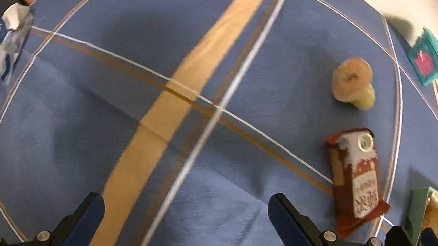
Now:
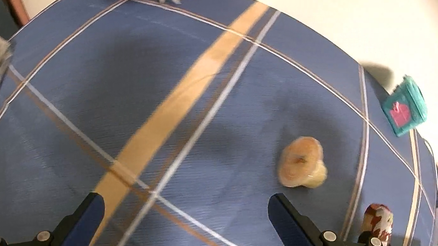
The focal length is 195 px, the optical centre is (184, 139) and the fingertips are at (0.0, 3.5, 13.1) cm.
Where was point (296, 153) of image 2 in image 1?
[347, 71]
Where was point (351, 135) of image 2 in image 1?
[388, 72]
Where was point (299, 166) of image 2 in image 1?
[351, 83]
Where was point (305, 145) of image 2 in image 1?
[354, 65]
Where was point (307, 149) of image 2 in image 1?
[357, 67]
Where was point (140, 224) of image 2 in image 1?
[207, 141]
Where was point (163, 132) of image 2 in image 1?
[219, 51]
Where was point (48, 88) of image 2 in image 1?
[79, 32]
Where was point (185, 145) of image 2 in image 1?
[243, 62]
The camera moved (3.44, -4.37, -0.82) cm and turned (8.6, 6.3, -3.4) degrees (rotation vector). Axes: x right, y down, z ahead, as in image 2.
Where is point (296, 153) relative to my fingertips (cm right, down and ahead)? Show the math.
Same point in image 1: (347, 71)
Lens distortion: too large to triangulate
Estimated depth ≈ 15.1 cm
Right of the camera ≈ 9.8 cm
Down from the camera ≈ 1.2 cm
From the fingertips = (right, down, depth) − fingertips = (9.8, 1.2, 15.1) − (0.0, 3.5, 13.1) = (9.8, -2.3, 2.0) cm
Between the fingers? no
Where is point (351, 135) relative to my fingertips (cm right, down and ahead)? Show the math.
Same point in image 1: (388, 72)
Lens distortion: too large to triangulate
Estimated depth ≈ 17.8 cm
Right of the camera ≈ 20.9 cm
Down from the camera ≈ -0.4 cm
From the fingertips = (right, down, depth) − fingertips = (20.9, -0.4, 17.8) − (0.0, 3.5, 13.1) = (20.9, -3.9, 4.7) cm
Between the fingers? no
